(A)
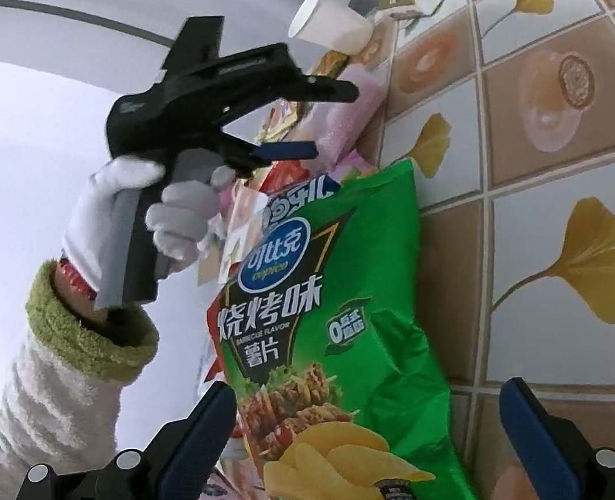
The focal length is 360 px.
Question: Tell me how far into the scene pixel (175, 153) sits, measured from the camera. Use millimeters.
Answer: 211

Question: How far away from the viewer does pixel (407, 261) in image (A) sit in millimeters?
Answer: 160

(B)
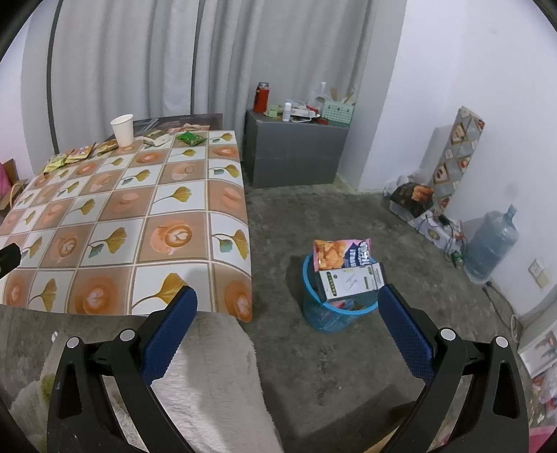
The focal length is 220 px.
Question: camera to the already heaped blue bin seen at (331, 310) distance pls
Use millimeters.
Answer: 516

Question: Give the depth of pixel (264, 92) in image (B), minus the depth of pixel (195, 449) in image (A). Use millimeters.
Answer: 1046

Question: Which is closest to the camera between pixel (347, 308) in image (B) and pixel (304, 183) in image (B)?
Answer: pixel (347, 308) in image (B)

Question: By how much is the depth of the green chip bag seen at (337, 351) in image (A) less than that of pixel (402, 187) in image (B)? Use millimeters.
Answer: 1042

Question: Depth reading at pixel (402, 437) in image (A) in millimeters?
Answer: 120

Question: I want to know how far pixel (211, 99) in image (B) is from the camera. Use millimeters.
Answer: 1074

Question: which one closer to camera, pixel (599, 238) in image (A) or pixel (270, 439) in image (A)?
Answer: pixel (599, 238) in image (A)

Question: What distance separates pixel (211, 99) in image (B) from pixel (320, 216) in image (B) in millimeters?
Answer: 900

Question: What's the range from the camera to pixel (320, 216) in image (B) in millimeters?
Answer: 1157

